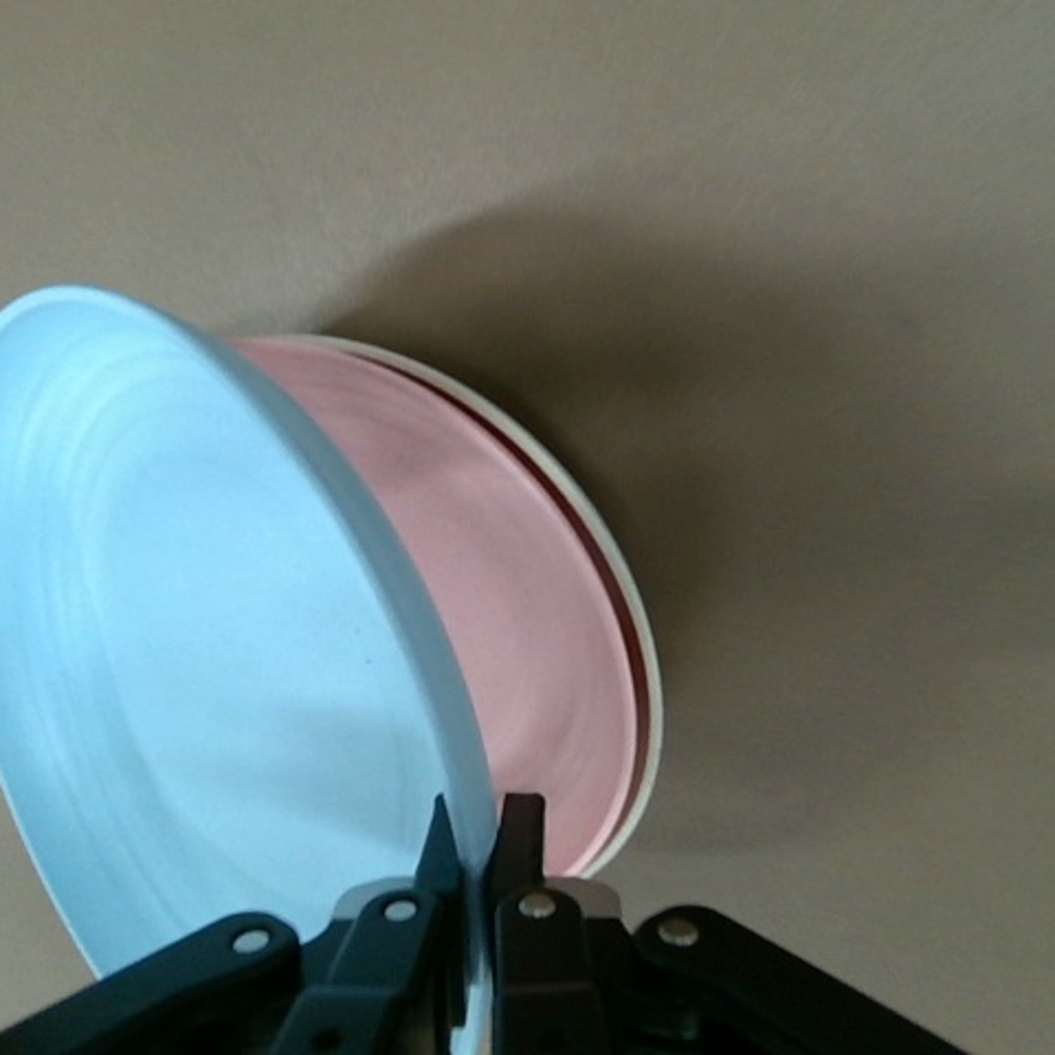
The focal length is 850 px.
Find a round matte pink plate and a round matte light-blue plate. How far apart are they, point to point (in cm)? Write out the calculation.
Round matte pink plate: pixel (528, 581), depth ≈ 23.5 cm
Round matte light-blue plate: pixel (225, 713), depth ≈ 22.1 cm
Difference across the image ≈ 8.6 cm
Depth difference = 23.5 - 22.1 = 1.4 cm
Total distance = sqrt(difference across the image^2 + depth difference^2) = sqrt(8.6^2 + 1.4^2) = 8.7 cm
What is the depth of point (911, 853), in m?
0.252
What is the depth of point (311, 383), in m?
0.230
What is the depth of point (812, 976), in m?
0.100
